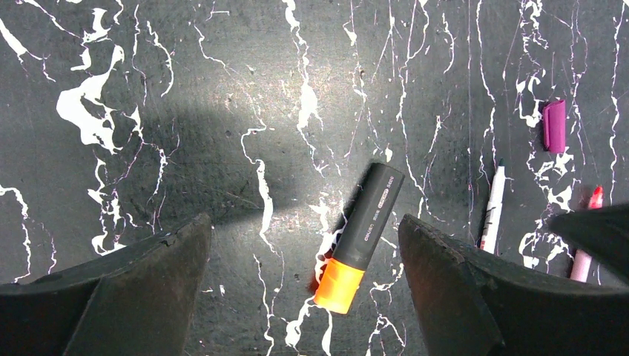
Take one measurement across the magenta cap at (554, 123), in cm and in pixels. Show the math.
Physical size ≈ 4.0 cm
Edges: (554, 102), (554, 152)
Size in the image = 152 - 102 = 50 px
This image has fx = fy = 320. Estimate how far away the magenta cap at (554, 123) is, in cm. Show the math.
Distance from the camera = focal length × physical size / size in the image = 320 × 4.0 / 50 = 25.6 cm
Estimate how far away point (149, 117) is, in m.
0.184
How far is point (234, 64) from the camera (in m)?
0.191
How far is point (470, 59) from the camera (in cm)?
23.3
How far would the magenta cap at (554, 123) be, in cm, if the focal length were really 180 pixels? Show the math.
Distance from the camera = focal length × physical size / size in the image = 180 × 4.0 / 50 = 14.4 cm
